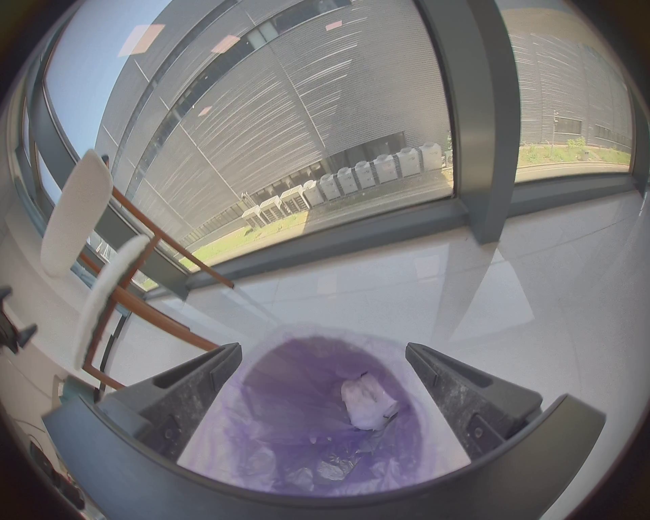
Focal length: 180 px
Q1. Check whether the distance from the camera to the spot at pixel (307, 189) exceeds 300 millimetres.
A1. Yes.

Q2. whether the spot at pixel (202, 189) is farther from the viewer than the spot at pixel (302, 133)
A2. Yes.

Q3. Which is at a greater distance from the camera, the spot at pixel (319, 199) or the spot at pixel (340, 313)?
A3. The spot at pixel (319, 199).

